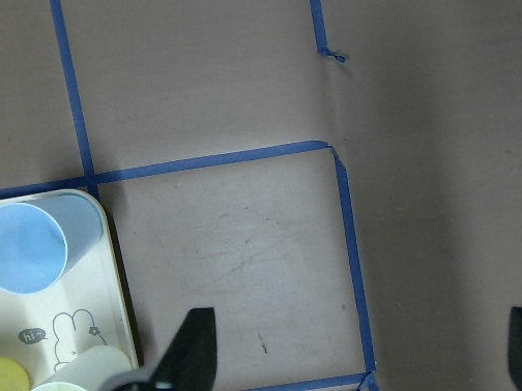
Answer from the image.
### Say how far the tool tip is from the cup at x=45, y=235. No need to be exact.
Around 414 mm

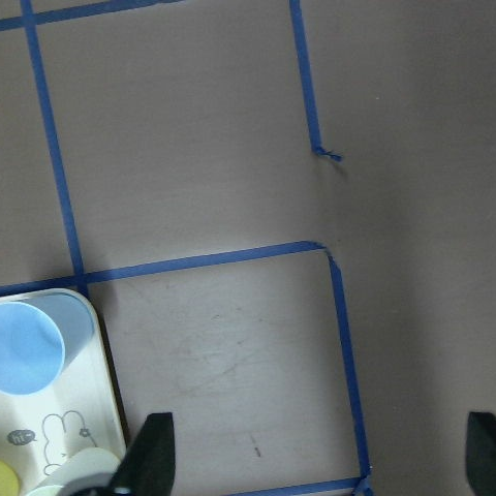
### Say how far the tool tip is from the cup at x=24, y=341. No need to be exact.
Around 372 mm

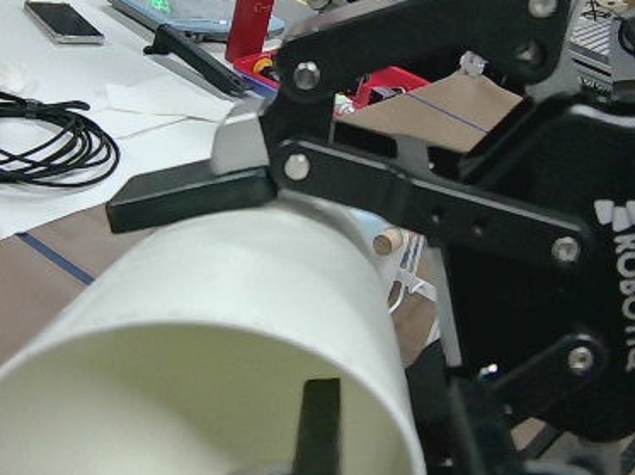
### Say how far the tool tip is from the cup at x=159, y=390. No need to be exact.
Around 59 mm

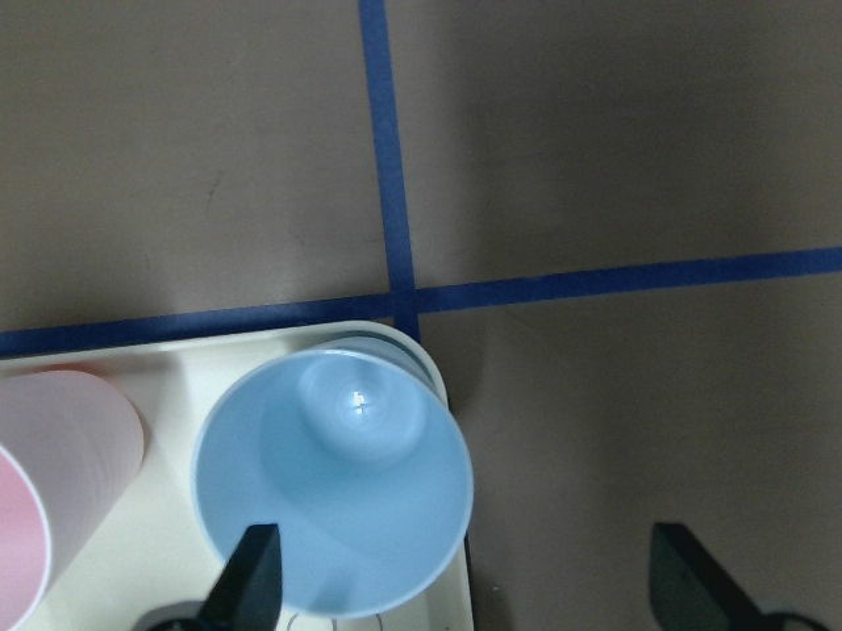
### Say how far the tool tip is from the blue cup. No need to be exact.
Around 101 mm

